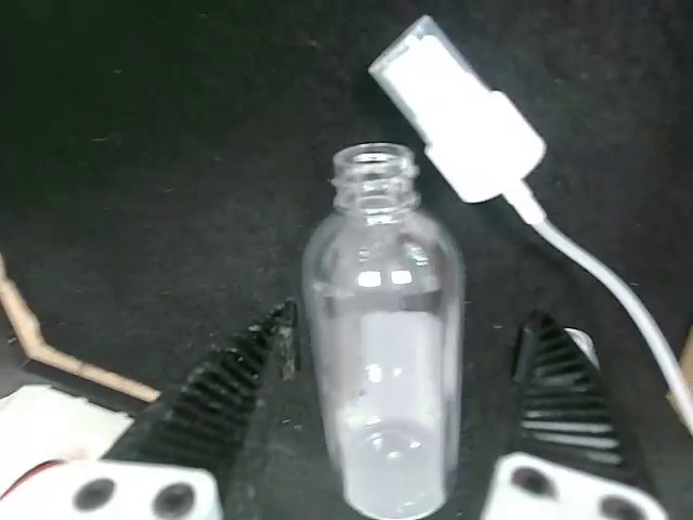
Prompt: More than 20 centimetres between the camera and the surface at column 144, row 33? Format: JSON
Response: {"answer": false}

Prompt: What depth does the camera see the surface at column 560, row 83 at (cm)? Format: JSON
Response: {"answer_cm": 13.1}

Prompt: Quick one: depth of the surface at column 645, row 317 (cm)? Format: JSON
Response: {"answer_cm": 15.8}

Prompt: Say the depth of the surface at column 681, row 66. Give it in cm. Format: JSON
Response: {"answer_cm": 12.7}

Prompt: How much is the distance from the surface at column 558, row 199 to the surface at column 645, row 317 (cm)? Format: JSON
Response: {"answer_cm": 5.1}

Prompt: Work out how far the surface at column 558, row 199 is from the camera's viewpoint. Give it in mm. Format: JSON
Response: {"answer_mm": 146}

